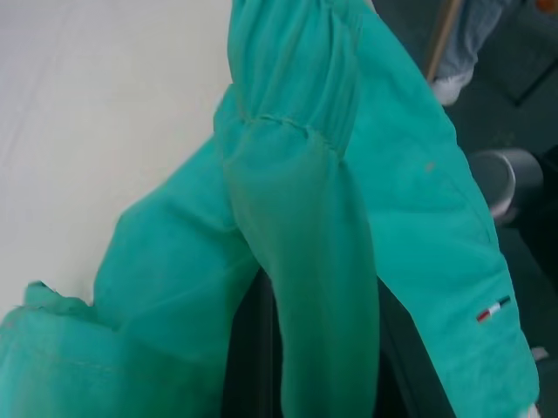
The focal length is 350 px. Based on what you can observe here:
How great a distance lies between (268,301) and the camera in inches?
2.80

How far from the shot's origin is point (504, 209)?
35.4cm

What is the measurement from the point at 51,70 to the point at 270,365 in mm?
447

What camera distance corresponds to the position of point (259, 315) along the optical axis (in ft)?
0.231

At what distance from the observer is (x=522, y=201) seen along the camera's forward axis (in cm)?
35.3

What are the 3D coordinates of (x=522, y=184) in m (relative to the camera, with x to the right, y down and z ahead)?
(0.250, -0.027, 0.350)

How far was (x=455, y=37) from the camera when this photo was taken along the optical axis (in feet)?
3.329

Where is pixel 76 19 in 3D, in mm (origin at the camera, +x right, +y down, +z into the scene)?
(-260, -245, 436)

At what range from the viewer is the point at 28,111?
1.133 feet

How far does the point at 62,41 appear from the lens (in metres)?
0.411

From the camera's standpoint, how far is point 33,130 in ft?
1.080

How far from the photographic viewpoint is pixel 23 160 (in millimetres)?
308

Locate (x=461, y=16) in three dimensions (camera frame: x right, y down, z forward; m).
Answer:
(0.519, -0.552, 0.969)

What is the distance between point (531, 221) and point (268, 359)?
403 millimetres

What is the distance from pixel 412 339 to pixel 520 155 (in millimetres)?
391

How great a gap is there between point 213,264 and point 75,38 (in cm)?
44.7
